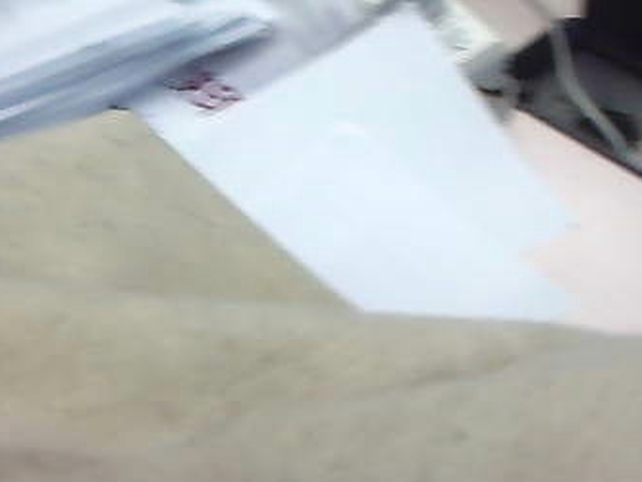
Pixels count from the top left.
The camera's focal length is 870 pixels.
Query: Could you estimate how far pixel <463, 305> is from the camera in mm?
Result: 534 millimeters
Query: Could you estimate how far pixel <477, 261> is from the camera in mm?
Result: 555 millimeters
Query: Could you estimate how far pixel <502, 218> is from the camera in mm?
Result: 575 millimeters
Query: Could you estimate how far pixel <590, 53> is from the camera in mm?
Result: 689 millimeters
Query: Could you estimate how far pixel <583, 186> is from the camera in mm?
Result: 584 millimeters
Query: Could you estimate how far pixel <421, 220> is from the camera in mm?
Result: 585 millimeters
